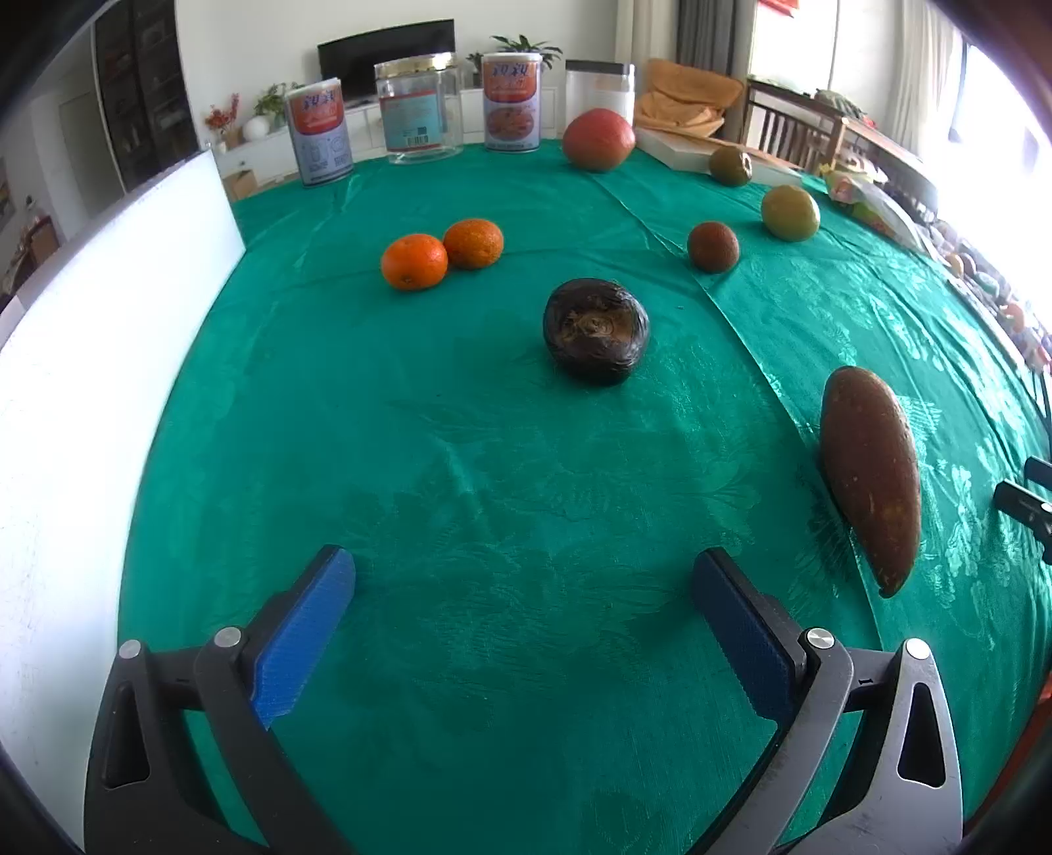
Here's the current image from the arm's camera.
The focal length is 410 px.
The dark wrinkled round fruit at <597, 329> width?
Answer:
41 mm.
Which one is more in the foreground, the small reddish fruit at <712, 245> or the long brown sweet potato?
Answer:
The long brown sweet potato.
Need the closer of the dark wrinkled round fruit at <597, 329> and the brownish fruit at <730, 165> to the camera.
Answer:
The dark wrinkled round fruit.
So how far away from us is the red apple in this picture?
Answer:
283 mm.
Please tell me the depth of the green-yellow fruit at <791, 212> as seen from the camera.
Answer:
230 mm.
